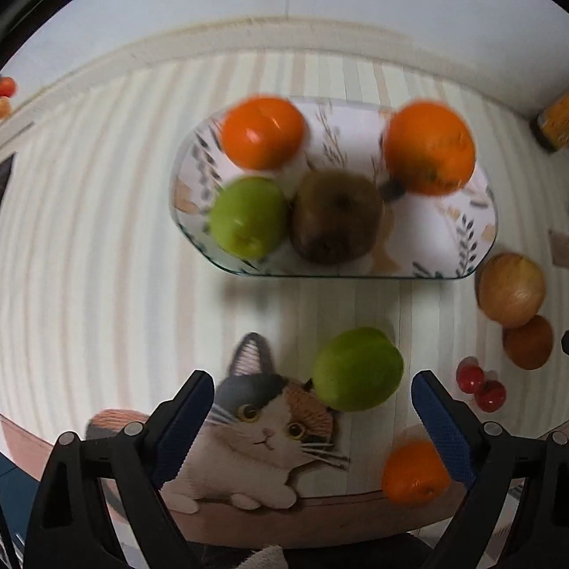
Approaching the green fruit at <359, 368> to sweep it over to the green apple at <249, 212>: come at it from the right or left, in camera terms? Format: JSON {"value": "right"}
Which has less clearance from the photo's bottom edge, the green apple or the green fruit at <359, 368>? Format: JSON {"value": "the green fruit"}
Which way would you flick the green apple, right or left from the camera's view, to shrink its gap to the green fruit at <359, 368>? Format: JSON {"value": "right"}
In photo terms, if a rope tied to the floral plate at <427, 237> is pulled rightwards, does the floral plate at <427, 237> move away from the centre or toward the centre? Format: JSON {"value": "away from the centre"}
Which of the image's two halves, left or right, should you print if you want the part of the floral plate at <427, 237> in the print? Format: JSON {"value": "right"}
